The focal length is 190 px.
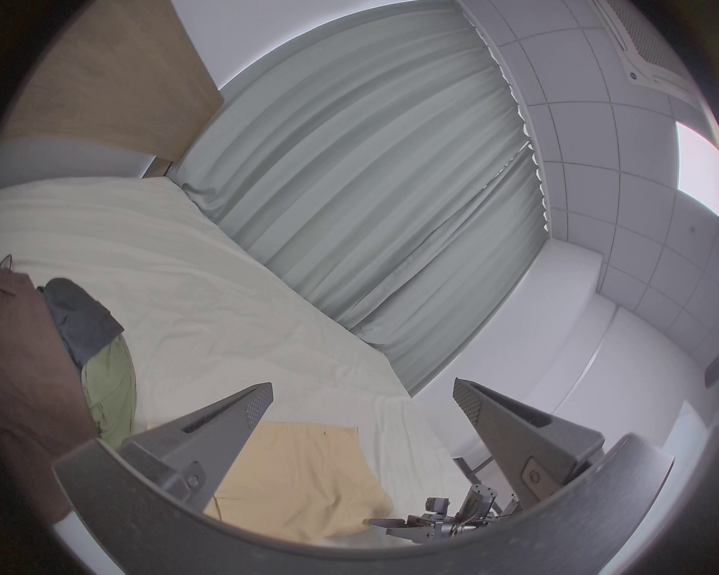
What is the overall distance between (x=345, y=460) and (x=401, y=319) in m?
1.219

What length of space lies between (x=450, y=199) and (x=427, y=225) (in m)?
0.281

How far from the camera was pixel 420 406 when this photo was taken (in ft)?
6.237

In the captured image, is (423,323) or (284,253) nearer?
(284,253)

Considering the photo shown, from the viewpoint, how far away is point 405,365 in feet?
5.947

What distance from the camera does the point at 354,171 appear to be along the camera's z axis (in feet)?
3.208

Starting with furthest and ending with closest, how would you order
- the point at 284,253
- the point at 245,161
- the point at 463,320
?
the point at 463,320 → the point at 284,253 → the point at 245,161

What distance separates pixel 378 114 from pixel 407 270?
1003 millimetres

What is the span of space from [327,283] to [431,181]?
3.110 feet

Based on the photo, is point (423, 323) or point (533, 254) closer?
point (423, 323)

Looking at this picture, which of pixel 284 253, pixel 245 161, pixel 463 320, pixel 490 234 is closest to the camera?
pixel 245 161

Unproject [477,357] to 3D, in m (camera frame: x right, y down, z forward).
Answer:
(1.281, 0.759, 1.848)

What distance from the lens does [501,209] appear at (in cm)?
140.3

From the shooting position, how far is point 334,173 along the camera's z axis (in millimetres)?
937

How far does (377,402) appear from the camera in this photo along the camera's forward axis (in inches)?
31.64

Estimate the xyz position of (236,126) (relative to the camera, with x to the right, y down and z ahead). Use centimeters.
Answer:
(-58.3, -77.0, 65.7)

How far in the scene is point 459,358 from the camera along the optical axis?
6.421 feet

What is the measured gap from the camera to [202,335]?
354mm

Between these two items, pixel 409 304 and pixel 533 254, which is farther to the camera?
pixel 533 254

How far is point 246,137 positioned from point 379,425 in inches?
55.06

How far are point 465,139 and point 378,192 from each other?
32.24 inches

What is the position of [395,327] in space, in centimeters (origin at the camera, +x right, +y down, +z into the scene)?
(29.0, 31.6, 152.8)

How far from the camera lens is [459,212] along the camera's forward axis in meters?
1.292
